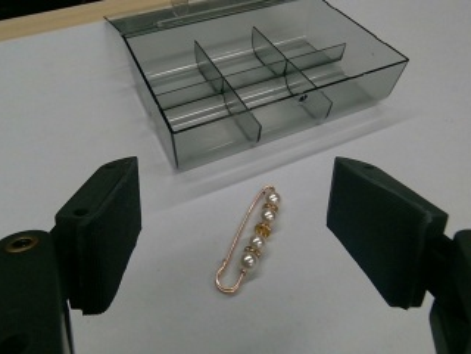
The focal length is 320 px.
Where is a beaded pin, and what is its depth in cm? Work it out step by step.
Location: (256, 244)
Edges: (225, 293), (274, 191)
Apparent size = √((274 − 225)² + (293 − 191)²) = 113 px
True size ≈ 7.0 cm
Depth = focal length × true size ÷ apparent size = 320 × 7.0 ÷ 113 = 19.8 cm
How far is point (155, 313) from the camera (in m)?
0.171
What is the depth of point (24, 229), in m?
0.203
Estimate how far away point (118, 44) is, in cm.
33.0
